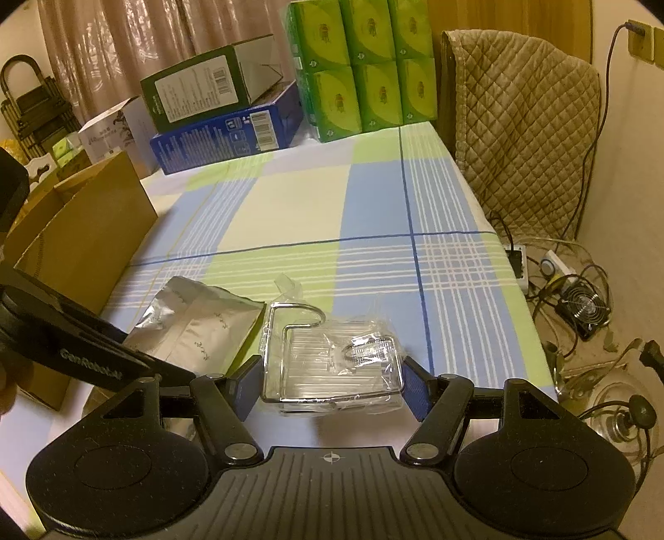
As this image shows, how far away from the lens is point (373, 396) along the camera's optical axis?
4.88 inches

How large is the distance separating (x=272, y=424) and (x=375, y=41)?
0.560 meters

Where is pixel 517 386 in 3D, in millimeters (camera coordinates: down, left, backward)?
(29, -55, -77)

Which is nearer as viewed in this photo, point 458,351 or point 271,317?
point 271,317

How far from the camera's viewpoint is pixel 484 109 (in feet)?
1.711

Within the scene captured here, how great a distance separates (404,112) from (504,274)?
1.334ft

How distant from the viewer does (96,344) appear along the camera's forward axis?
0.361 feet

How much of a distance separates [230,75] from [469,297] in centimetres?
49.4

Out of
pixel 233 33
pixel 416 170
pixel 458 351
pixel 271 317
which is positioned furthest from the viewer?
pixel 233 33

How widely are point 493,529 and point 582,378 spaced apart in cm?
45.2

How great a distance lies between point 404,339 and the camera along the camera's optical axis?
0.233 m

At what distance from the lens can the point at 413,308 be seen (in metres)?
0.252

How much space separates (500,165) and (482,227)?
0.431 metres

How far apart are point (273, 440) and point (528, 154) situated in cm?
75.6

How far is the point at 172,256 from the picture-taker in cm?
36.6

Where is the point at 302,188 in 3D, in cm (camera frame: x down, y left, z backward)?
(-13.7, 4.0, -41.3)

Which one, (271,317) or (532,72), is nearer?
(271,317)

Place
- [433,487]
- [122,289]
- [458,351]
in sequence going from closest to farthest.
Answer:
[433,487], [458,351], [122,289]

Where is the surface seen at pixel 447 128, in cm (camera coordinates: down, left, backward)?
(-34.7, -25.6, -58.1)

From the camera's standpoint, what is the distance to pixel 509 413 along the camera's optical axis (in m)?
0.065

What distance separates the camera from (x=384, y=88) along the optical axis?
465 millimetres

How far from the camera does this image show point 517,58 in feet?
1.408

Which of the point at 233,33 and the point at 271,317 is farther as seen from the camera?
the point at 233,33
